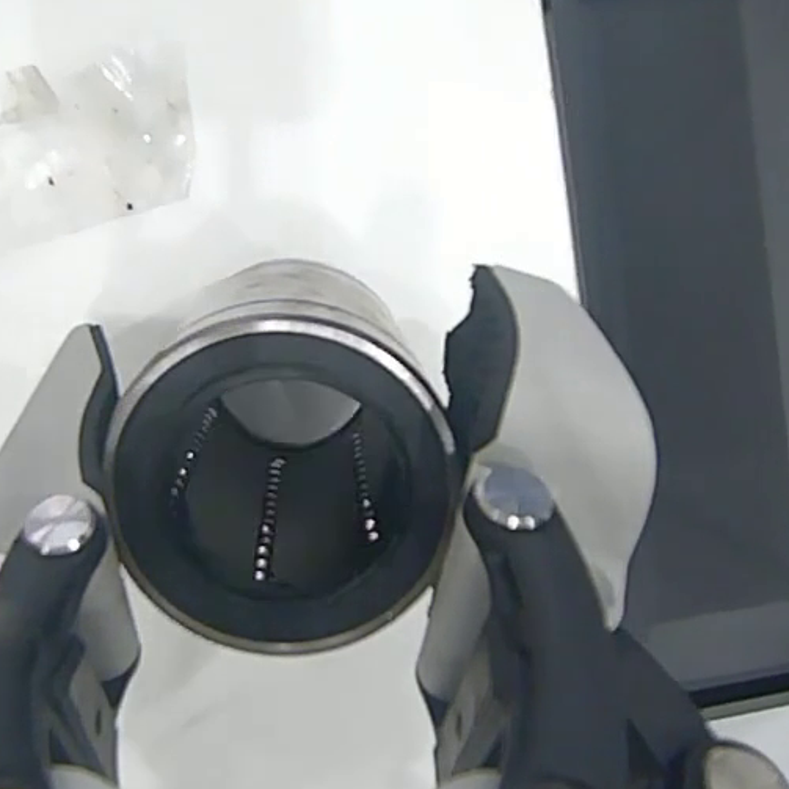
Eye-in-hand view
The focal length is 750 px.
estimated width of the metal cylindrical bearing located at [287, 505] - 1.9 inches
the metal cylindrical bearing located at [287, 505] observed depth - 5.0 inches
